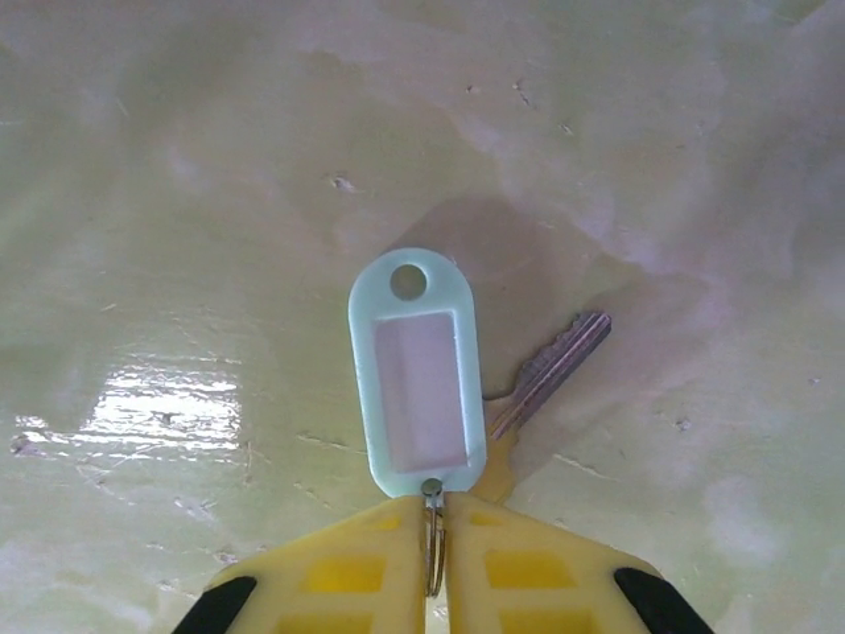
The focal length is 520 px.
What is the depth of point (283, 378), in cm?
9.4
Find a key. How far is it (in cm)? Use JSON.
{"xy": [544, 373], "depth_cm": 9.8}
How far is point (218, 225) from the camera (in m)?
0.086
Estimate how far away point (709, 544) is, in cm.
11.2
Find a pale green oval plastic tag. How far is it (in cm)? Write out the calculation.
Position in the image: (412, 313)
Edge pixels: (404, 248), (428, 477)
Apparent size = sqrt((428 - 404)**2 + (477 - 248)**2) = 230 px
Actual size ~ 4.3 cm
Distance from the camera = focal length * actual size / apparent size = 520 * 4.3 / 230 = 9.7 cm
